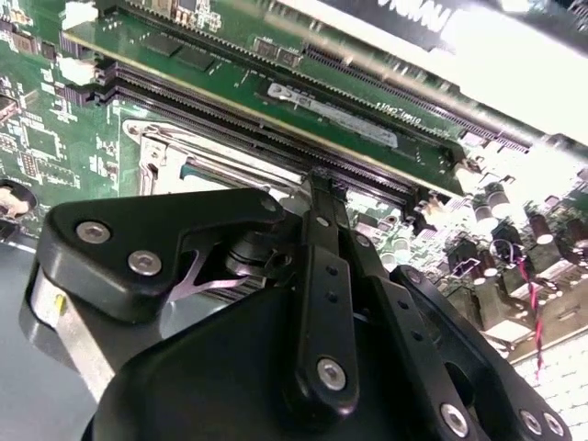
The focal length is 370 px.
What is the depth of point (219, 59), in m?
0.125
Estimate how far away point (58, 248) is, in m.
0.066
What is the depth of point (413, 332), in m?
0.083
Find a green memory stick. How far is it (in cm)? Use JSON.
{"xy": [341, 116], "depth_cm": 12.5}
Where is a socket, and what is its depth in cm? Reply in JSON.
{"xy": [171, 161], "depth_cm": 16.3}
